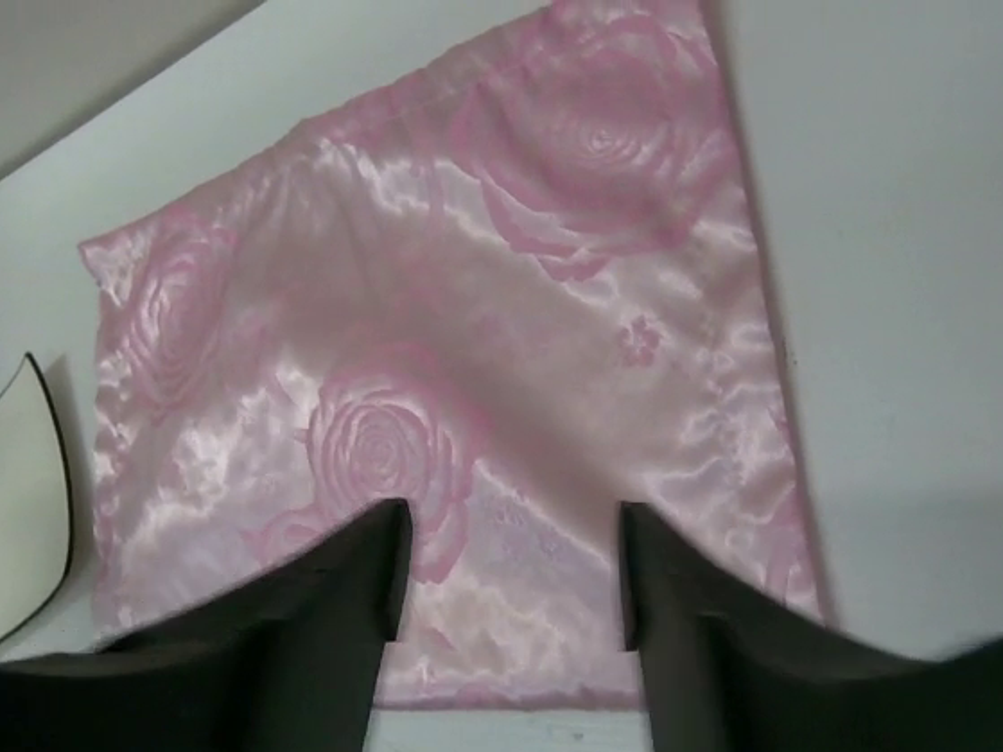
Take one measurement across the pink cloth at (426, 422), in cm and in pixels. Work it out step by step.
Real size ≈ 38.3 cm
Edges: (369, 94), (476, 703)
Size in the image = √((476 − 369)² + (703 − 94)²) = 618 px
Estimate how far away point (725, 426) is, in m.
0.321
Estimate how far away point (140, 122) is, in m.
0.602
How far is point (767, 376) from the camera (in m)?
0.315
